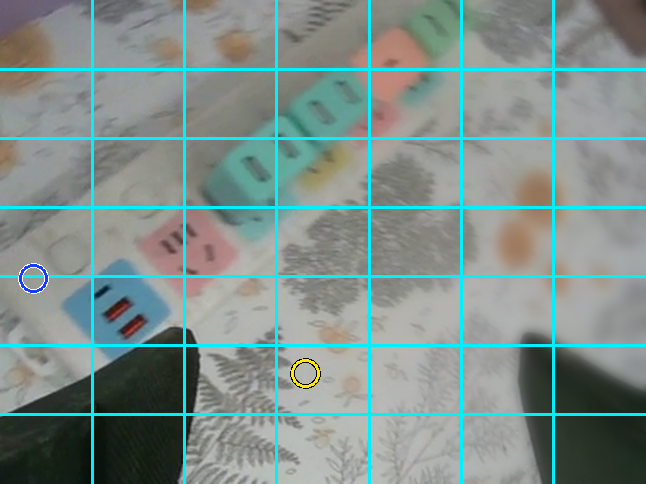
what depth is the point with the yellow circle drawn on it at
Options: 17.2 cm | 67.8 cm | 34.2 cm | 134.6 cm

34.2 cm

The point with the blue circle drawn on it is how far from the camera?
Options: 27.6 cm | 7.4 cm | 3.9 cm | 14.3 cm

27.6 cm

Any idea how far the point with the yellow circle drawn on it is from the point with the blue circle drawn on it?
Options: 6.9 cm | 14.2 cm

14.2 cm

